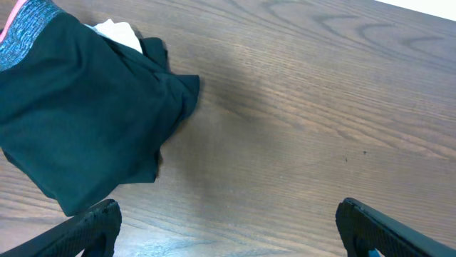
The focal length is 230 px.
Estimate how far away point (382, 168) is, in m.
0.376
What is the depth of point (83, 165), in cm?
22.9
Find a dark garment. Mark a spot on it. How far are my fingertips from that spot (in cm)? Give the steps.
Where the fingertips would meet: pixel (227, 211), depth ≈ 9.5 cm
Dark garment: pixel (97, 103), depth ≈ 24.7 cm
Forward = object depth - fingertip depth = 24.7 - 9.5 = 15.2 cm
Right of the fingertips ≈ -14.1 cm
Down from the fingertips ≈ -6.1 cm
Straight-line distance = √(forward² + right² + down²) = √(15.2² + (-14.1)² + (-6.1)²) = 21.6 cm
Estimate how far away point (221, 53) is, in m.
0.403
